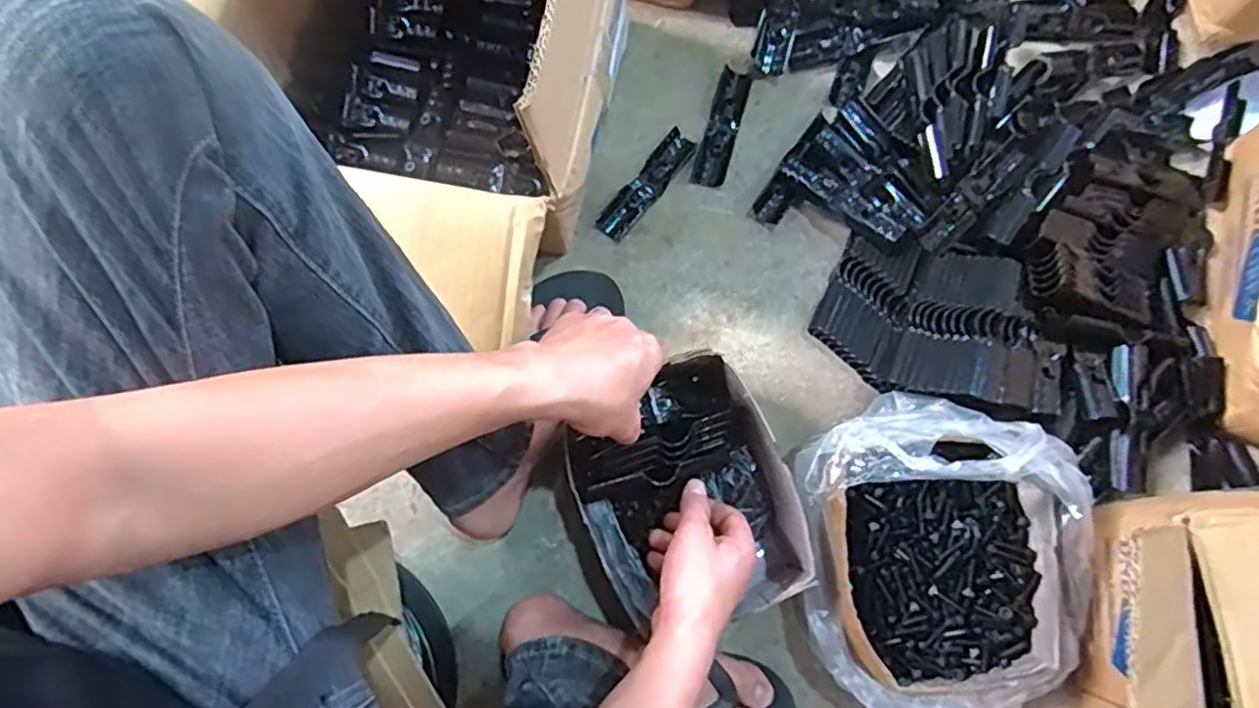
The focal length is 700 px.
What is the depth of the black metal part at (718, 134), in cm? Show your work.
Edge pixels: (738, 72), (704, 187)
Real size ≈ 12.1 cm
Size in the image = √((738 - 704)² + (187 - 72)²) = 120 px
Depth = focal length · real size / size in the image = 700 · 12.1 / 120 = 70.6 cm
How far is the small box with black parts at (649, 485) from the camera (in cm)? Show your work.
Edge pixels: (667, 362), (770, 607)
Real size ≈ 22.6 cm
Size in the image = √((770 - 667)² + (607 - 362)²) = 266 px
Depth = focal length · real size / size in the image = 700 · 22.6 / 266 = 59.5 cm
